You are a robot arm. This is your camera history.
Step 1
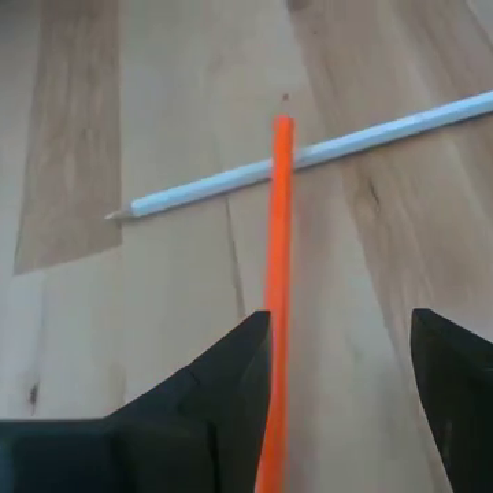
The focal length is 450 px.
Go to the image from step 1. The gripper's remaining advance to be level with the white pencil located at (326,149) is 8 centimeters.
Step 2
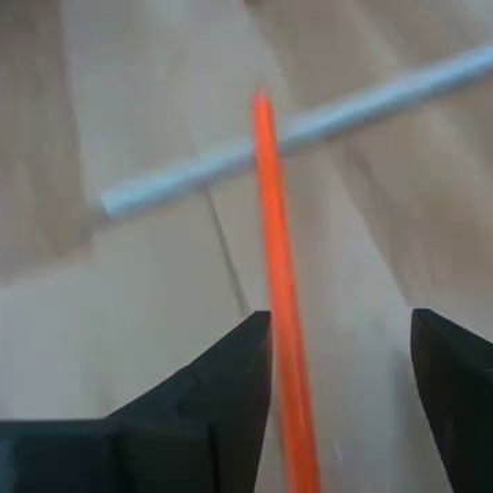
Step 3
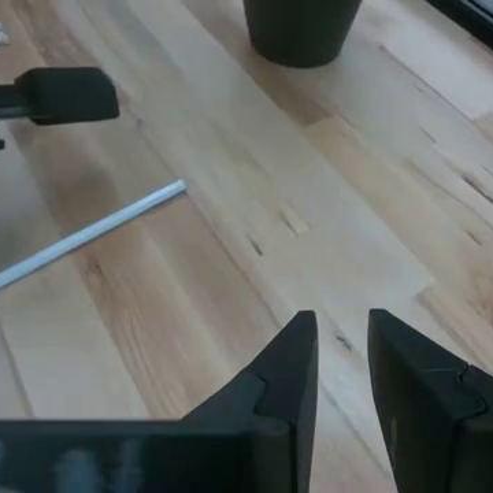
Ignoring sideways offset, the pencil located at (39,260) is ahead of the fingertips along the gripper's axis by 13 centimeters.
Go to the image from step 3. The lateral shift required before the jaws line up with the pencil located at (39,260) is 16 centimeters to the left.
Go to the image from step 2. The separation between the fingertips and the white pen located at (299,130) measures 9 centimeters.
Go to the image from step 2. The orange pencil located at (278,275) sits 3 centimeters from the gripper's fingertips.
